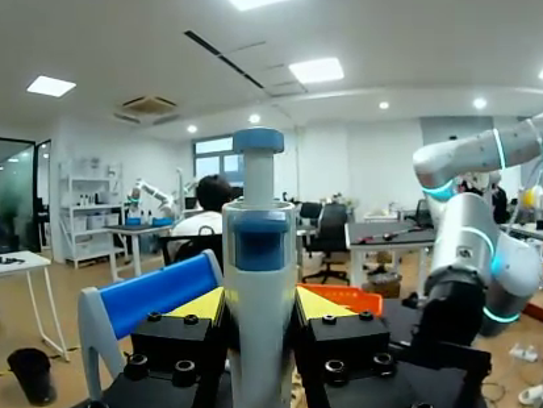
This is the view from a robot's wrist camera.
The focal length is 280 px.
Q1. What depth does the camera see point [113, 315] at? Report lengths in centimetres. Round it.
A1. approx. 29 cm

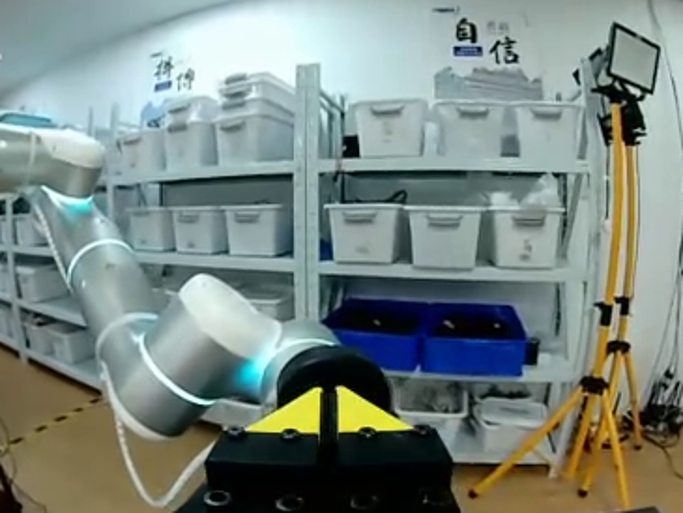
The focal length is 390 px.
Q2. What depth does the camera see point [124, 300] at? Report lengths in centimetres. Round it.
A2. approx. 38 cm

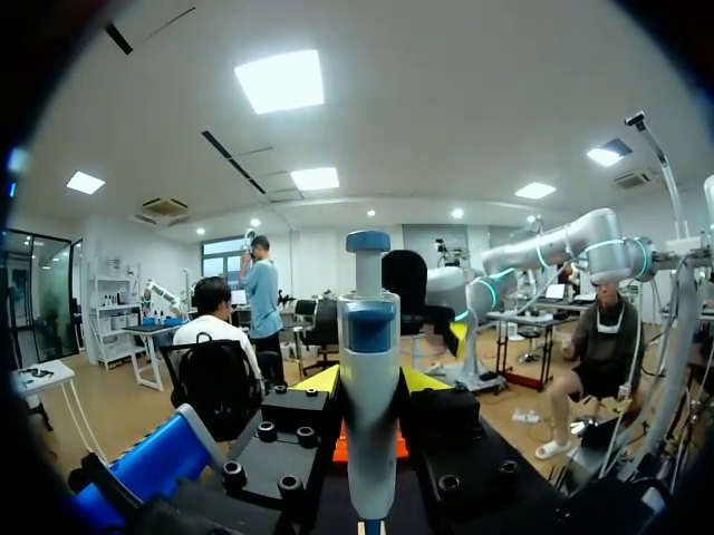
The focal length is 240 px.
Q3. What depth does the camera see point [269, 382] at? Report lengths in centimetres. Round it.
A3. approx. 178 cm

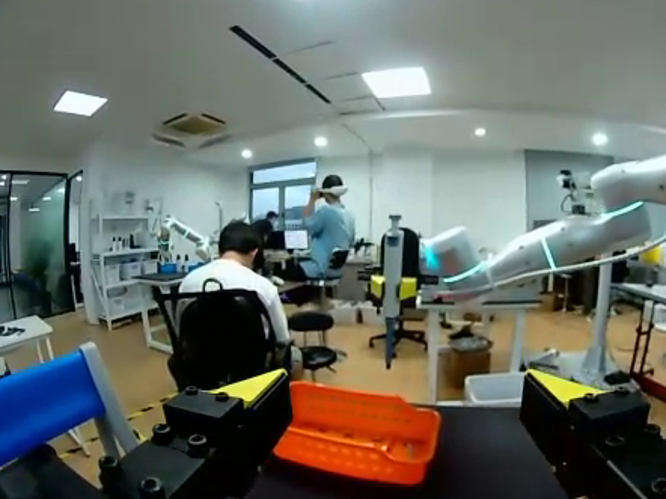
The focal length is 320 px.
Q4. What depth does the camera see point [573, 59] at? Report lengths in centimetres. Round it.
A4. approx. 178 cm

